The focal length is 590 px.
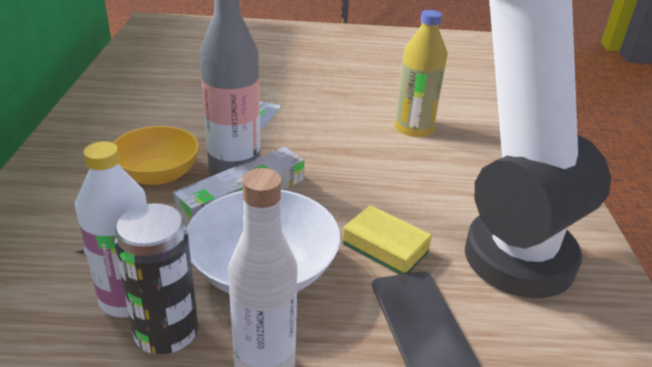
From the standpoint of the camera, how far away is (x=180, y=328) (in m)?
0.585

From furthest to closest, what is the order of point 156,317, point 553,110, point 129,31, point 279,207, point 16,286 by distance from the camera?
point 129,31 → point 16,286 → point 553,110 → point 156,317 → point 279,207

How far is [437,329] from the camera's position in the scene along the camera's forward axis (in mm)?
637

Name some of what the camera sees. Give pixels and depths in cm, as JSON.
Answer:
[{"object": "bowl", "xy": [156, 154], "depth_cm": 88.7}, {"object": "jar", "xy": [157, 277], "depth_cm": 53.7}, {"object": "bottle", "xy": [263, 279], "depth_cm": 48.8}]

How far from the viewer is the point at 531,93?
0.611 m

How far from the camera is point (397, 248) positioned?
70.9cm

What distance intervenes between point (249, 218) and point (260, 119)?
0.556 m

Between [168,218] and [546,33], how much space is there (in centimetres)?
40.8

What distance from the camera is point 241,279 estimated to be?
1.617 ft

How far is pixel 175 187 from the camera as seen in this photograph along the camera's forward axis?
83.6cm

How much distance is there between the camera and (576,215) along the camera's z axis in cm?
64.6

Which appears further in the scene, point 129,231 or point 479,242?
point 479,242

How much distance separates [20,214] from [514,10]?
64.7 cm

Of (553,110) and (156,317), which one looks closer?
(156,317)

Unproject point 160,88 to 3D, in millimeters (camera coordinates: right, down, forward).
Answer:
(-301, -173, 1081)

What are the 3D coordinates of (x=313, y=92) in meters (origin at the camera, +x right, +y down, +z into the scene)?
(-0.022, -0.167, 1.097)

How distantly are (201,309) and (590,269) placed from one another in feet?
1.558

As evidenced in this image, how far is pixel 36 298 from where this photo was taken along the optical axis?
0.656 m
